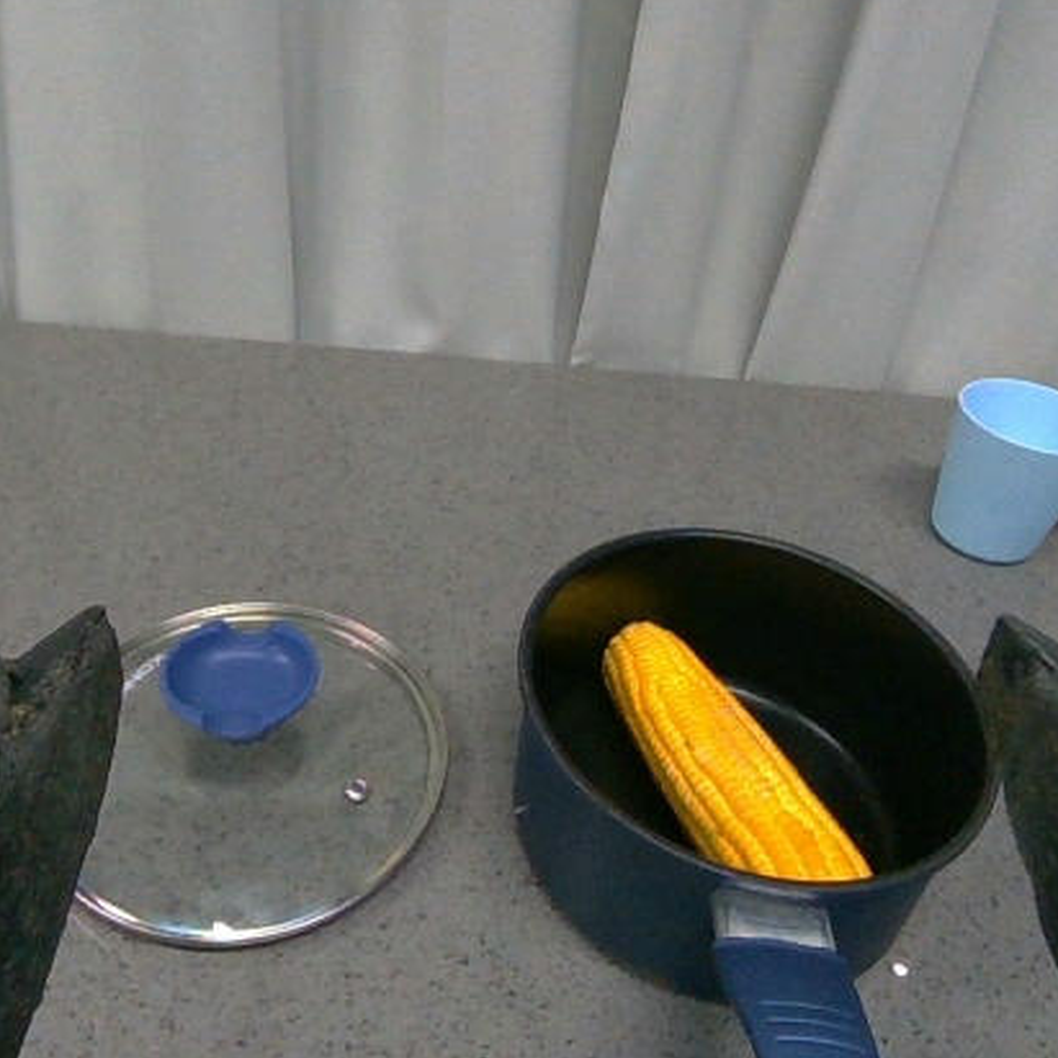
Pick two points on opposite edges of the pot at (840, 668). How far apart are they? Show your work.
Real size ~ 17.7 cm
Edge pixels: (638, 971), (828, 560)
Size in the image = sqrt((828 - 638)**2 + (971 - 560)**2) = 453 px
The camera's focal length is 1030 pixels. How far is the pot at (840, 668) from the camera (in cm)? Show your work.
Distance from the camera = focal length * real size / size in the image = 1030 * 17.7 / 453 = 40.2 cm
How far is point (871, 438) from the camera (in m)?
0.68
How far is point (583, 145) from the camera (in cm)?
65.8
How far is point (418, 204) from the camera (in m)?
0.68
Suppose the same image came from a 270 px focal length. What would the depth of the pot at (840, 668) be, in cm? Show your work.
Distance from the camera = focal length * real size / size in the image = 270 * 17.7 / 453 = 10.5 cm
